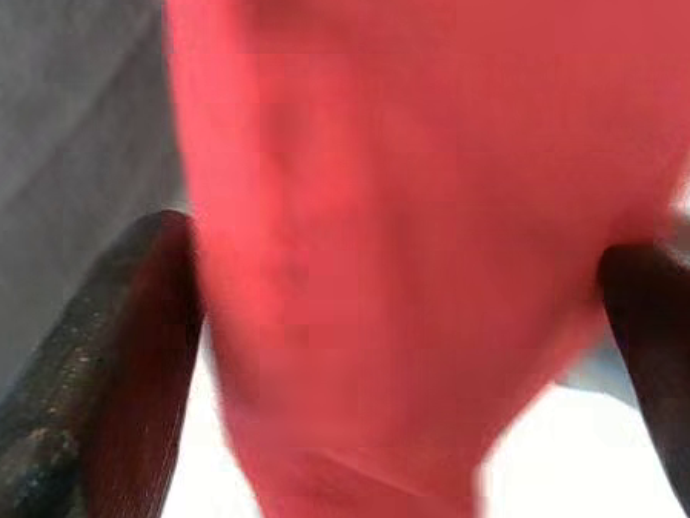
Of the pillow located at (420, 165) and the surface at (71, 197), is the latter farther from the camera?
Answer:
yes
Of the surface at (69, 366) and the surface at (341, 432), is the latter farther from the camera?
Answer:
yes
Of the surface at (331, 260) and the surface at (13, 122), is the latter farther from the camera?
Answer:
yes
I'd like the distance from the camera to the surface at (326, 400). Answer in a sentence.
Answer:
Looking through the camera, the surface at (326, 400) is about 0.083m away.
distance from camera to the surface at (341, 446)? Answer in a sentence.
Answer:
The camera is separated from the surface at (341, 446) by 0.088m.
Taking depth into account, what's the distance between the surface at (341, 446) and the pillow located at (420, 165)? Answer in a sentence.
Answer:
The surface at (341, 446) and the pillow located at (420, 165) are 0.041m apart.
